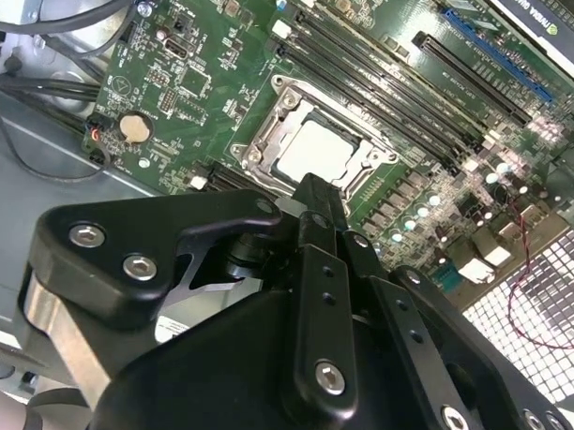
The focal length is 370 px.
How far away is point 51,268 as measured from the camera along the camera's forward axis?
67 millimetres

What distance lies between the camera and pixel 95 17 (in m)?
0.177

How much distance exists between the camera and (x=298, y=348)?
6.6cm

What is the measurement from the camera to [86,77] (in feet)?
0.849

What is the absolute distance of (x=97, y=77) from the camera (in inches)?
9.98

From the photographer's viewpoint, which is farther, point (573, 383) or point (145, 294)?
point (573, 383)

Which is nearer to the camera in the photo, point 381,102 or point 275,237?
point 275,237

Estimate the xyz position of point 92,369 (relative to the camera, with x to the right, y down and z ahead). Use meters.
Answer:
(-0.033, 0.027, 0.063)

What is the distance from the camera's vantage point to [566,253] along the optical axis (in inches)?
9.43

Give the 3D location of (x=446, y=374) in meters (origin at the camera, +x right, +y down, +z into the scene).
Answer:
(0.033, 0.033, 0.075)

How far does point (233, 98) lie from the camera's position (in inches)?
9.68

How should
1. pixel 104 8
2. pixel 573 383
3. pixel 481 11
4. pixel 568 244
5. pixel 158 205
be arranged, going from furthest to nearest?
pixel 568 244
pixel 573 383
pixel 104 8
pixel 481 11
pixel 158 205

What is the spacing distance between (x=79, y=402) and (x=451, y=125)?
1.188 ft

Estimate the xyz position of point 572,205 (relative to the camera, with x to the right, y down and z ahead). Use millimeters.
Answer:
(193, -6, 245)

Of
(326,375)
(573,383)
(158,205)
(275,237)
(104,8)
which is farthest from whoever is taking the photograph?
(573,383)

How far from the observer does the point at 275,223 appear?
109 mm

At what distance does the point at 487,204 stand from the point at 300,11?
0.634ft

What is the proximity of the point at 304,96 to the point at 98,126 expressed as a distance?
0.449 feet

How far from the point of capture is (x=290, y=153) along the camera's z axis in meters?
0.256

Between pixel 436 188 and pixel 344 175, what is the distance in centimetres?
7.1

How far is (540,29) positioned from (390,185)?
138 mm

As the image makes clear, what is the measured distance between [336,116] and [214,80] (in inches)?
3.26

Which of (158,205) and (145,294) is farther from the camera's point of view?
(158,205)
